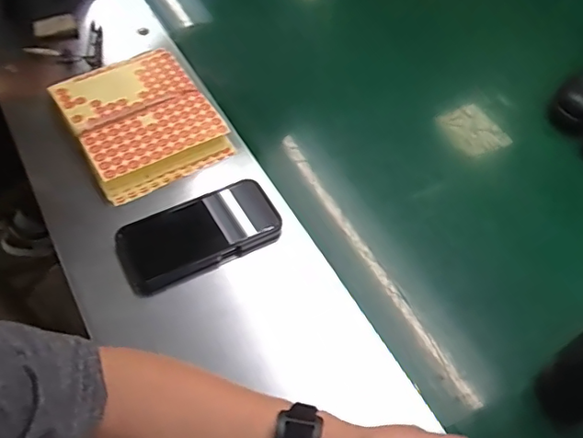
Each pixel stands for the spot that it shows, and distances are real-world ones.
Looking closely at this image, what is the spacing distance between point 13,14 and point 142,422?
59.0cm

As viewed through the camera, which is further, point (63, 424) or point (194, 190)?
point (194, 190)

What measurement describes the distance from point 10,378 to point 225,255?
266 millimetres

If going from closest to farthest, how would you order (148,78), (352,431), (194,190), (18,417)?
(18,417), (352,431), (194,190), (148,78)

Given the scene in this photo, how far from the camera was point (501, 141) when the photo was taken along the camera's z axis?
73.3 cm

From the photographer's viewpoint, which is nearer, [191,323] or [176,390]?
[176,390]

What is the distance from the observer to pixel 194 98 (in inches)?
26.48

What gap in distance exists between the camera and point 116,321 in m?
0.50

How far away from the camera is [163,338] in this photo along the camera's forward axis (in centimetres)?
52.1

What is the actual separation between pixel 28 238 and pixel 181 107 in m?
0.71

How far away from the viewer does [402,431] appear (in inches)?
16.68

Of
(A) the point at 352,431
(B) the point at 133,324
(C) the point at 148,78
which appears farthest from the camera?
(C) the point at 148,78

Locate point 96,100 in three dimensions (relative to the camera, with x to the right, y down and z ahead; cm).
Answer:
(-23.3, -14.1, 65.1)

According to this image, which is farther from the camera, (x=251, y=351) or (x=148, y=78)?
(x=148, y=78)

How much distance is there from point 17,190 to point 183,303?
0.52 meters

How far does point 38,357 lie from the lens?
38.3cm

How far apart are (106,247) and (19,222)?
692 mm

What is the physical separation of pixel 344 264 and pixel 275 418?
0.23 m

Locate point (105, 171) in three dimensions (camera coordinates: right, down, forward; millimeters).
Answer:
(-206, -52, 604)

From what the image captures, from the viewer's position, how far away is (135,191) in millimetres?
617

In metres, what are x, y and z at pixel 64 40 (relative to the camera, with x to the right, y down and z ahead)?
(-0.309, -0.243, 0.743)

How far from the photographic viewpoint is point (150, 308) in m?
0.52

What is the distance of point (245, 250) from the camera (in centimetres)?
58.0
